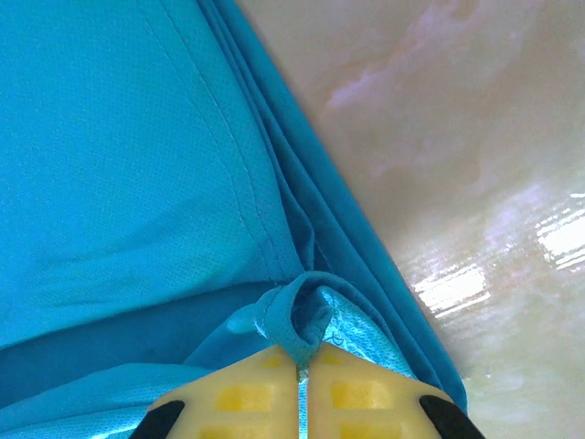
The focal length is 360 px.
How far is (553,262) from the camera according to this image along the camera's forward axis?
0.097 metres

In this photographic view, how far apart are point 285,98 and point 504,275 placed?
0.081 metres

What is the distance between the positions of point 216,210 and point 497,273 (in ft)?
0.288

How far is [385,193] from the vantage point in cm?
10.3

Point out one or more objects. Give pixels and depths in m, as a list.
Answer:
- teal-green t-shirt (120,155): 0.122 m

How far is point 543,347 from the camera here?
4.25 inches

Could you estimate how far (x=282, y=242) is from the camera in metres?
0.111

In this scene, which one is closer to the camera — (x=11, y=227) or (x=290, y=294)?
(x=290, y=294)

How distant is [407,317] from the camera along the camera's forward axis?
0.114 meters

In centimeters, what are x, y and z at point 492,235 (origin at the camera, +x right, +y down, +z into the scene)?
(5.5, 0.4, 9.9)

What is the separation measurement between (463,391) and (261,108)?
0.115 meters

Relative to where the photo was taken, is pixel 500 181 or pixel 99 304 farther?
pixel 99 304

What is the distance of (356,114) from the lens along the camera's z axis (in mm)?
96

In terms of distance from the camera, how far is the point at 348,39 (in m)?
0.089

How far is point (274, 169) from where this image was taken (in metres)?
0.105

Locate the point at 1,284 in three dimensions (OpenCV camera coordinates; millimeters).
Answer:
(-139, 31, 166)

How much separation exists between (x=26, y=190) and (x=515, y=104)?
0.174 m

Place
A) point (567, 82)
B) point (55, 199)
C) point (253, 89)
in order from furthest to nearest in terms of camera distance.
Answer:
point (55, 199), point (253, 89), point (567, 82)
